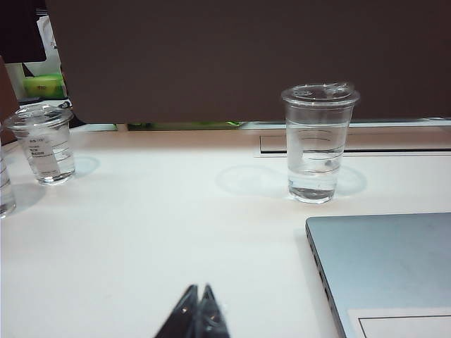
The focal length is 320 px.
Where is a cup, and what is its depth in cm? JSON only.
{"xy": [318, 109], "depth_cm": 37.2}
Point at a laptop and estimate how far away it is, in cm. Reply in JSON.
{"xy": [384, 264], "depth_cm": 30.4}
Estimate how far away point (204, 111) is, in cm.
70.5
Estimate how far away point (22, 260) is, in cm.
36.2
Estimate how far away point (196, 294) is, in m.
0.308
